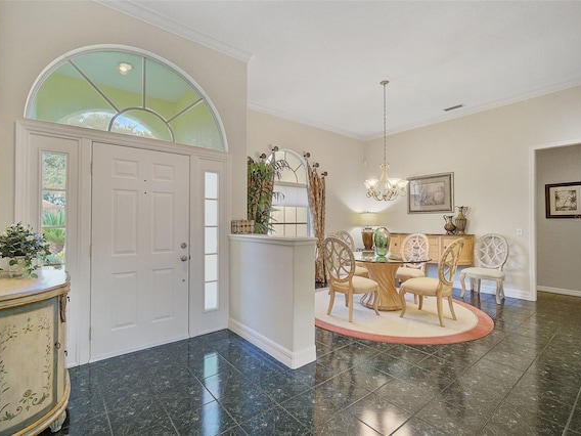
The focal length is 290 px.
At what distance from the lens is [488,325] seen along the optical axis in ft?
11.8

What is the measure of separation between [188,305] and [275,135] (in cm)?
372

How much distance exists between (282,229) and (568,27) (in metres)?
4.76

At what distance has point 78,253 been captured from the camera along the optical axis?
8.31ft

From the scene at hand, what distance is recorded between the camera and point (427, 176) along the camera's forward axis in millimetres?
6133

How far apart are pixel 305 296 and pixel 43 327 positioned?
1907 millimetres

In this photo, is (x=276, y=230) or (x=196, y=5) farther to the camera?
(x=276, y=230)

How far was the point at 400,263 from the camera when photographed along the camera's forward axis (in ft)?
12.9

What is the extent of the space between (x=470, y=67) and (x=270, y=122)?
3276mm

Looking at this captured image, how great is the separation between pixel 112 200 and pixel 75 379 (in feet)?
5.12

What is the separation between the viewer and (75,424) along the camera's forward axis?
182cm

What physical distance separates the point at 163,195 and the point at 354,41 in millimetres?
2848

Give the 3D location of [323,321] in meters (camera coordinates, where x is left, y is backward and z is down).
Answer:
(-0.42, -3.69, 1.33)

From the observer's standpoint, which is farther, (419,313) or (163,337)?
(419,313)

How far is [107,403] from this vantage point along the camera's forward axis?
6.66 ft

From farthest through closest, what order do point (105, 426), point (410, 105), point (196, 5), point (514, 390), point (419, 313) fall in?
point (410, 105), point (419, 313), point (196, 5), point (514, 390), point (105, 426)

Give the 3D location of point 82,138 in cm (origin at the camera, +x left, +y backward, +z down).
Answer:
(190, -255, -72)

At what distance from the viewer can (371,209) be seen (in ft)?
23.4

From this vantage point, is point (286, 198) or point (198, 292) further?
point (286, 198)

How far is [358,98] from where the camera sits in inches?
199

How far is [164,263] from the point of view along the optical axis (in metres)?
3.02

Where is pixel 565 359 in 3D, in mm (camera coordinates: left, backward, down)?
(-2568, -2750, 1327)

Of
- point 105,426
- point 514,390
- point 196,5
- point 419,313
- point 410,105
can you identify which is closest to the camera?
point 105,426
